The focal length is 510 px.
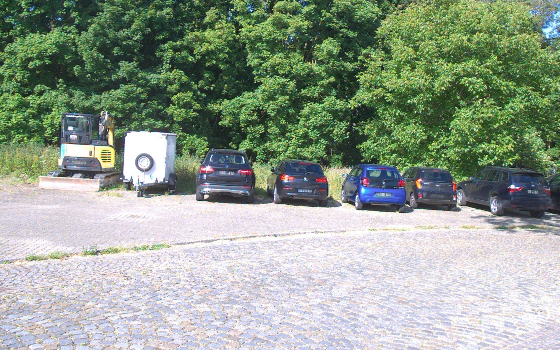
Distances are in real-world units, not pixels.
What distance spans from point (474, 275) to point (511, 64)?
23709 millimetres

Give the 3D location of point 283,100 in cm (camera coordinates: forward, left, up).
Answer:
(2848, -16, 393)

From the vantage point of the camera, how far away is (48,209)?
12.3m

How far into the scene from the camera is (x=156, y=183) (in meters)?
17.2

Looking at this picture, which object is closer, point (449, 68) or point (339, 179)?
point (339, 179)

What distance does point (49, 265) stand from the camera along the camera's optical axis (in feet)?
22.2

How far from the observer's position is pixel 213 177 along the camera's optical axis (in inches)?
614

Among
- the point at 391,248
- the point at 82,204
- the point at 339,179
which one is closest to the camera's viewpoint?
the point at 391,248

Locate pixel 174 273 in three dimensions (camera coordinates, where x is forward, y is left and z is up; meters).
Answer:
(6.38, 1.31, -1.17)

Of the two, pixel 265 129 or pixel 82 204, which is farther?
pixel 265 129

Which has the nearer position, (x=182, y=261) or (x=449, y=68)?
(x=182, y=261)

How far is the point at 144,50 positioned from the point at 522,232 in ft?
83.9

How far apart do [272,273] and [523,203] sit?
13.8 meters

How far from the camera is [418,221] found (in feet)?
47.5

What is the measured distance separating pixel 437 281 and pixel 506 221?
10.5 m

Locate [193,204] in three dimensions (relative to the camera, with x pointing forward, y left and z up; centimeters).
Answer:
(1511, 256, -82)

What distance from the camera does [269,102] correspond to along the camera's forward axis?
28.9m

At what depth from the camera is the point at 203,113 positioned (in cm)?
3039

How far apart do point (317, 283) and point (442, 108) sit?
2202cm

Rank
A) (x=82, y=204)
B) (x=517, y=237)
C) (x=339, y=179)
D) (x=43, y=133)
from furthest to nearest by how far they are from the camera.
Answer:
(x=43, y=133)
(x=339, y=179)
(x=82, y=204)
(x=517, y=237)

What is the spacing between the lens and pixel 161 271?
6604 mm

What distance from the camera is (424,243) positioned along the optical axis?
33.6 ft

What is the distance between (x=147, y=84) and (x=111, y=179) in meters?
9.94
